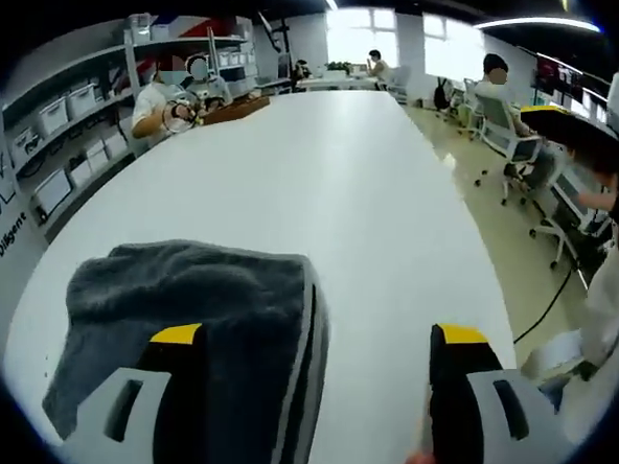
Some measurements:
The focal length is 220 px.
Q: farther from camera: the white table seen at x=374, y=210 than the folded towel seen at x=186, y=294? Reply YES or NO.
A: YES.
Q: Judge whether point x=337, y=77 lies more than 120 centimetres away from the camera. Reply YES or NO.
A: YES.
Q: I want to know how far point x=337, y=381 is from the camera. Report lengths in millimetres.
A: Around 140 millimetres.
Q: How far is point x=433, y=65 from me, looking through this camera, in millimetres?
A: I'd estimate 3327 millimetres.
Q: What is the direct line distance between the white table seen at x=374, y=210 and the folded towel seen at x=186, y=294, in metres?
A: Roughly 0.247 metres in a straight line.
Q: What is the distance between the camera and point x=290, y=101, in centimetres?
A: The depth is 112.1 centimetres.
